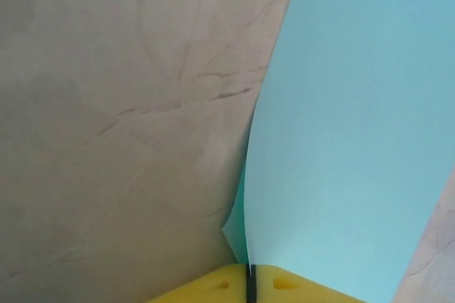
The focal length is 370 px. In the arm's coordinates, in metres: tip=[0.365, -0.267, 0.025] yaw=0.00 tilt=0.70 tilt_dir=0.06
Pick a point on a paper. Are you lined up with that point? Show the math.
Paper: at (406, 9)
Spot straight below the gripper: (237, 272)
Offset right in the image ≈ 0.059 m
Offset up in the image ≈ 0.063 m
Image right, in the arm's axes = (cos(yaw), sin(yaw)) = (cos(0.00), sin(0.00)) = (1.000, 0.000)
Image up, in the arm's axes = (-sin(yaw), cos(yaw)) = (0.000, 1.000)
Move = offset right × image right + offset up × image up = 0.059 × (1.000, 0.000) + 0.063 × (0.000, 1.000) = (0.059, 0.063) m
New position = tip + move = (0.365, -0.267) + (0.059, 0.063) = (0.424, -0.204) m
Length of the move = √(0.059² + 0.063²) = 0.086 m
Lined up (within 0.02 m)? 0.086 ≥ 0.02, so no
